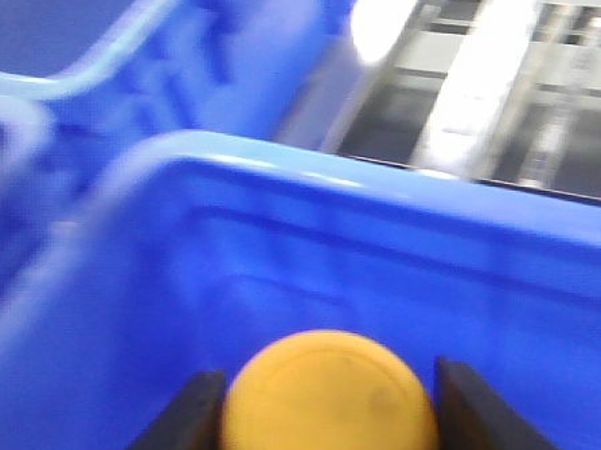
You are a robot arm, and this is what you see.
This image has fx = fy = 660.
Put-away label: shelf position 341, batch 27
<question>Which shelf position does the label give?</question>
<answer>The label gives shelf position 341.</answer>
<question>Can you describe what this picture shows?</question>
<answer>A blurry close-up of a rounded orange-yellow object between dark gripper fingers, with a blue plastic bin behind it and silvery metal parts in the background.</answer>
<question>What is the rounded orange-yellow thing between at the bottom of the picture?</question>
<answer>Two dark gripper fingers</answer>
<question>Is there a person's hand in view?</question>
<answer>No, there isn't.</answer>
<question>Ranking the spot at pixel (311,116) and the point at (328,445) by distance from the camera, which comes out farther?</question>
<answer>spot at pixel (311,116)</answer>
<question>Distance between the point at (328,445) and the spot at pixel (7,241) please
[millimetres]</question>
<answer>215</answer>
